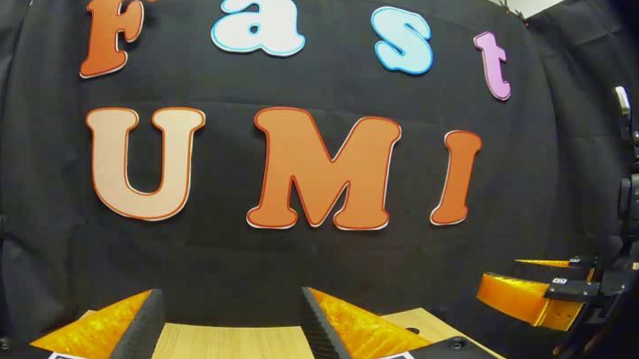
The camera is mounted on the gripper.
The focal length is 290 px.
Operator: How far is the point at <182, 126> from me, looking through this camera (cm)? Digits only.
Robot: 54.4
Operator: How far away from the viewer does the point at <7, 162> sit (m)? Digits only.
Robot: 0.385
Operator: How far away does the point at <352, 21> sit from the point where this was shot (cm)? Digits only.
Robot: 61.7
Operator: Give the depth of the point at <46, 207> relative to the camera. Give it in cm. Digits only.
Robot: 45.5
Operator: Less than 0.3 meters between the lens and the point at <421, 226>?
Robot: no
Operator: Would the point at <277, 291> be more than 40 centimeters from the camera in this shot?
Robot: yes
